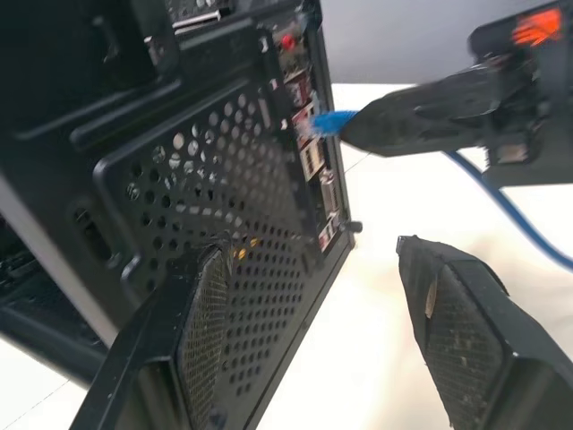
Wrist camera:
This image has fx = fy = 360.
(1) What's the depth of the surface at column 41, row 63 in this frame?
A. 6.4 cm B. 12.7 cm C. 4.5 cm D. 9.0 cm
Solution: D
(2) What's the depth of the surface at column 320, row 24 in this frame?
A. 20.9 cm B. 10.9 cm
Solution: A
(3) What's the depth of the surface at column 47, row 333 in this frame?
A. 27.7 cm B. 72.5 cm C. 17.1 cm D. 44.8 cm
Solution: A
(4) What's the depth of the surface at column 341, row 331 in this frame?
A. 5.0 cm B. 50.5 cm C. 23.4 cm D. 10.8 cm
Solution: C
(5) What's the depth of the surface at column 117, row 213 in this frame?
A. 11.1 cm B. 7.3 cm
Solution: A
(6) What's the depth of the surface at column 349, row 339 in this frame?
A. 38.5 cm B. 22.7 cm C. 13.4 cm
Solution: B
